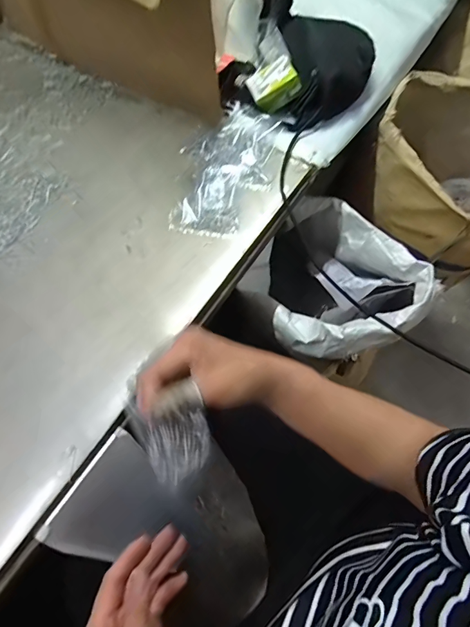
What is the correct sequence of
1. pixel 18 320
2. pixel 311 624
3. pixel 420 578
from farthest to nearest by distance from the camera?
pixel 18 320 → pixel 311 624 → pixel 420 578

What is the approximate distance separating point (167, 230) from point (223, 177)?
0.116 meters

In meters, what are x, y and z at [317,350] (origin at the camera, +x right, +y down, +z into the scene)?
(0.129, 0.058, 0.614)

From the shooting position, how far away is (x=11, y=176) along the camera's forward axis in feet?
1.868

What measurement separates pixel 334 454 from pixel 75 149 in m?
0.570

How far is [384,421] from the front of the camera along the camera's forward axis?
1.241 ft

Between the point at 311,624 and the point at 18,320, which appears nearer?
the point at 311,624

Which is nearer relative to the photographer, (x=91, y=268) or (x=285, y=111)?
(x=91, y=268)

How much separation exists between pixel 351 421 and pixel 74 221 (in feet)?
1.421

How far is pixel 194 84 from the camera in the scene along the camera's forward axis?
1.865 ft

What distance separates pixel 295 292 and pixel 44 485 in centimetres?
64.1

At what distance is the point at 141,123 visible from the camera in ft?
2.091

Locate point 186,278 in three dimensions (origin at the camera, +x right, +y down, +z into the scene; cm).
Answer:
(-6.3, -4.5, 50.3)

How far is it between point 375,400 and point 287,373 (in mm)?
99

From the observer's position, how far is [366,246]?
0.655 m

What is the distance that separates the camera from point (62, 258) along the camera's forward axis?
501 millimetres

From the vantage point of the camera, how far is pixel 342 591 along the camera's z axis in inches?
12.62

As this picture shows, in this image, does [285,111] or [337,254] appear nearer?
[285,111]

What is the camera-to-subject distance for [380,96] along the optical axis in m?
0.686

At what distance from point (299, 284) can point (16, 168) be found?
580 millimetres

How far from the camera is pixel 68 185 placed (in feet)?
1.857

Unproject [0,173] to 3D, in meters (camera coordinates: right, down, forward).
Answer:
(-0.345, -0.206, 0.574)

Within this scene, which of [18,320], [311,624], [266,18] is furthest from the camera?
[266,18]
